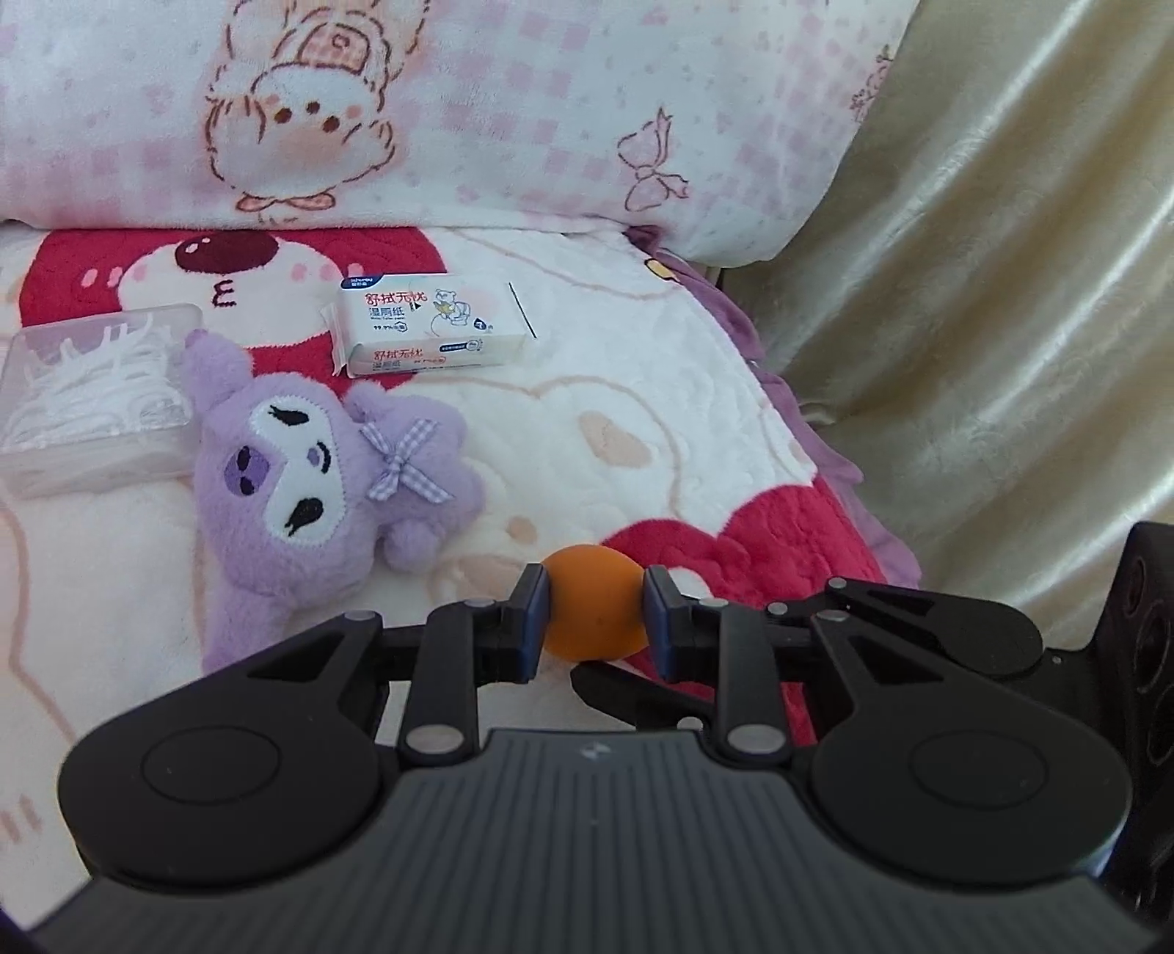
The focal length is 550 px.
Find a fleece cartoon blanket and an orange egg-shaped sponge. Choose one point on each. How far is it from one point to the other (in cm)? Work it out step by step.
Fleece cartoon blanket: at (633, 432), depth: about 26.4 cm
Orange egg-shaped sponge: at (596, 588), depth: about 14.8 cm
Difference across the image: about 5.1 cm
Depth difference = 26.4 - 14.8 = 11.6 cm
Total distance = sqrt(difference across the image^2 + depth difference^2) = sqrt(5.1^2 + 11.6^2) = 12.7 cm
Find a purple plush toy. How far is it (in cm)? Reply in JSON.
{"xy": [307, 478], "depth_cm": 14.5}
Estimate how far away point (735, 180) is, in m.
0.362
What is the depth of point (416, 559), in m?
0.167
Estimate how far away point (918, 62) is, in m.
0.407
